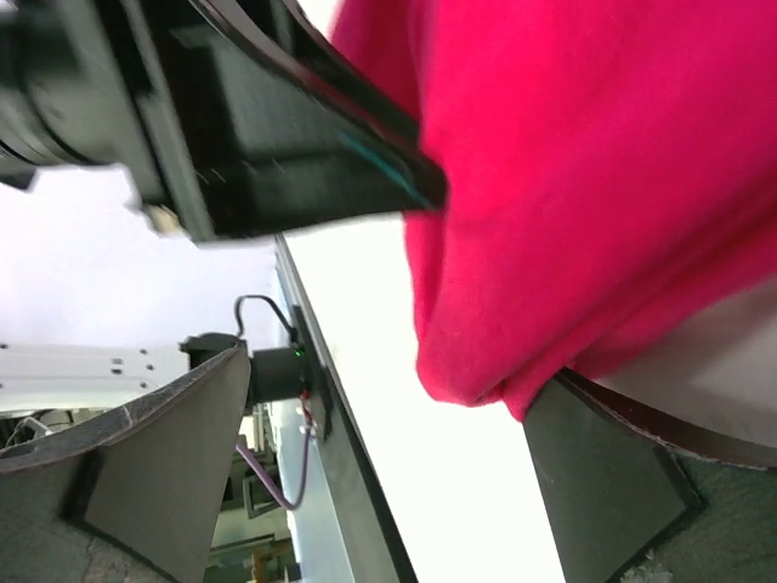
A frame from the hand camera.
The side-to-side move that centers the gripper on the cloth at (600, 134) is 4.8 centimeters to the right.
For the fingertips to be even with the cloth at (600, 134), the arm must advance 1.0 centimeters.
